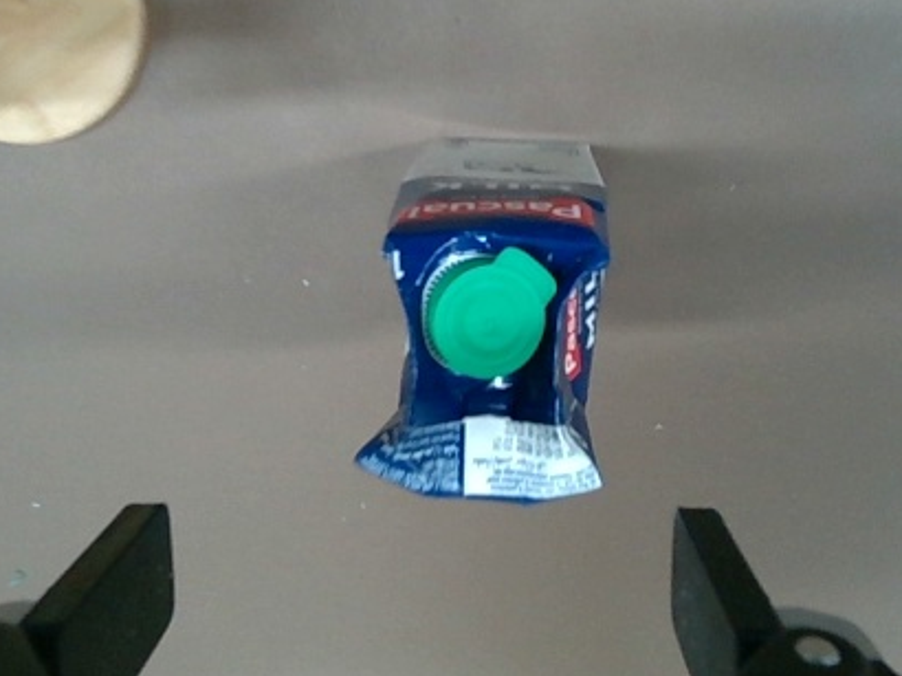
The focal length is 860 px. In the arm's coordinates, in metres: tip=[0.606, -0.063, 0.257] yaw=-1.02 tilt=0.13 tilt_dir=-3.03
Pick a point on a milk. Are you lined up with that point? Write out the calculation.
Milk: pixel (491, 338)
Going straight down, the gripper lands at: (450, 418)
Gap right in the picture ≈ 0.011 m
Gap up in the picture ≈ 0.024 m
Picture right, in the arm's axes = (cos(yaw), sin(yaw)) = (cos(-1.02), sin(-1.02)) = (0.523, -0.852)
Picture up, in the arm's axes = (-sin(yaw), cos(yaw)) = (0.852, 0.523)
Move = gap right * picture right + gap up * picture up = 0.011 * (0.523, -0.852) + 0.024 * (0.852, 0.523) = (0.026, 0.003) m
New position = tip + move = (0.606, -0.063) + (0.026, 0.003) = (0.632, -0.060) m
Distance to move = sqrt(0.026^2 + 0.003^2) = 0.026 m
Lined up (within 0.02 m)? 0.026 >= 0.02, so no
